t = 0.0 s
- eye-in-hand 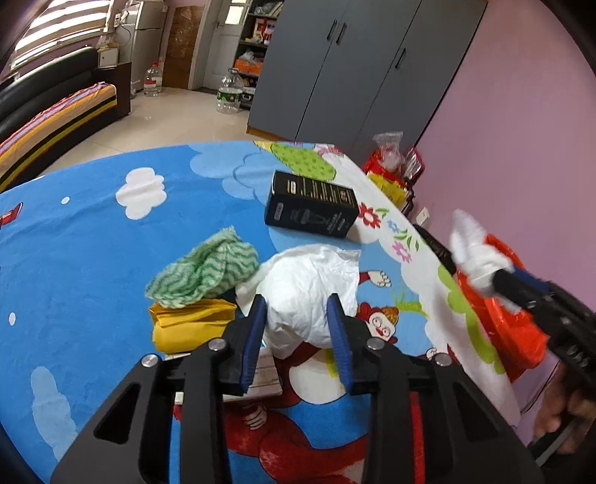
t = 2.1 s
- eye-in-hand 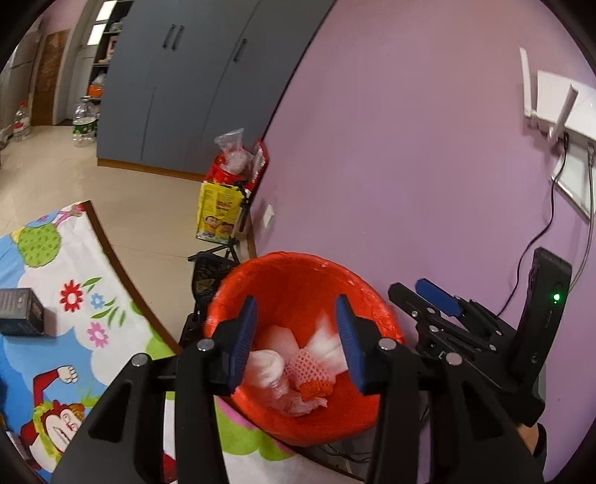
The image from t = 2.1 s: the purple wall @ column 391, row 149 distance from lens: 17 in
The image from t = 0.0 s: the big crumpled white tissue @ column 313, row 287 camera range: 5 in
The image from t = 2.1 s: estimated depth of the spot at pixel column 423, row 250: 13 in
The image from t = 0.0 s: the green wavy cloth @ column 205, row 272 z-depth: 5 in
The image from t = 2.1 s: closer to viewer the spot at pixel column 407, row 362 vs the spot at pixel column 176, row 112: the spot at pixel column 407, row 362
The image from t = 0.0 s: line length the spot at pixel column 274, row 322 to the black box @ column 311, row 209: 5 in
